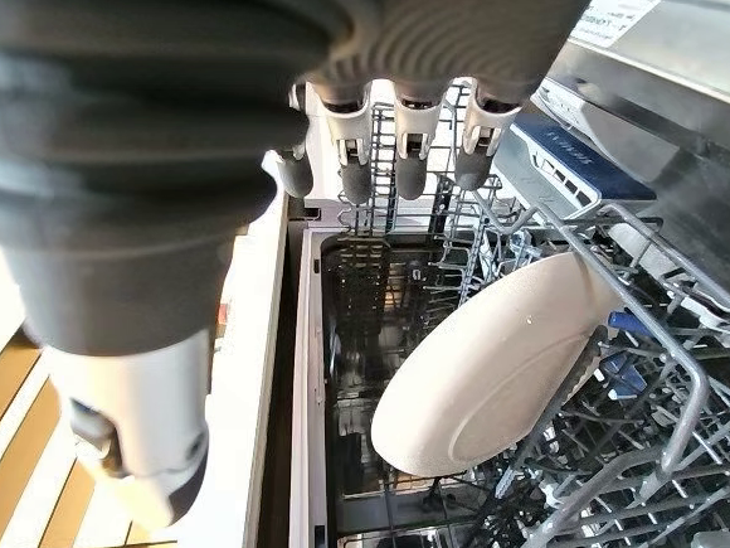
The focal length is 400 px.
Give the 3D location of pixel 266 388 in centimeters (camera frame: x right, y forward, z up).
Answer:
(-6.7, 26.4, -7.8)

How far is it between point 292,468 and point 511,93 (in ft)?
0.79

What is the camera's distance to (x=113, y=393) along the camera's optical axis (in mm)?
60

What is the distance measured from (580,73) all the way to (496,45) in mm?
142

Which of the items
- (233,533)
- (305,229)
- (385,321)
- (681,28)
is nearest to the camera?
(681,28)

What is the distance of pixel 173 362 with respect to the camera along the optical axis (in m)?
0.06

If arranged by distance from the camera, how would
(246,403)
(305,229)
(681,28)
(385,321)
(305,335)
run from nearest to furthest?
(681,28), (246,403), (305,335), (305,229), (385,321)

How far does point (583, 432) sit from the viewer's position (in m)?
0.28

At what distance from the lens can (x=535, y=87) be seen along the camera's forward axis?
101 mm

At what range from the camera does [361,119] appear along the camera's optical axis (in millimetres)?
144

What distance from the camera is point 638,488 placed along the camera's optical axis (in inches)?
5.97

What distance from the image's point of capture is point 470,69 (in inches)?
3.33

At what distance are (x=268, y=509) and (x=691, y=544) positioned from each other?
0.22 meters

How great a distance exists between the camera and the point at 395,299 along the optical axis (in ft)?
1.91

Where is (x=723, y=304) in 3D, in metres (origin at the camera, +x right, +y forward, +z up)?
(0.151, 0.170, -0.013)

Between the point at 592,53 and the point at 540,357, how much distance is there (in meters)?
0.13

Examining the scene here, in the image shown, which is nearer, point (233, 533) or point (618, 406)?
point (233, 533)

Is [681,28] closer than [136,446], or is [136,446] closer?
[136,446]

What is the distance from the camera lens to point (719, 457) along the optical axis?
19.2 cm

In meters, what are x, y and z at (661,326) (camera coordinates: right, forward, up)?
(0.108, 0.147, -0.020)

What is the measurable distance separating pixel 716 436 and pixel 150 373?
256mm

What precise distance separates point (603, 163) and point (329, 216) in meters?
0.33

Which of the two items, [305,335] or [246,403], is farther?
[305,335]
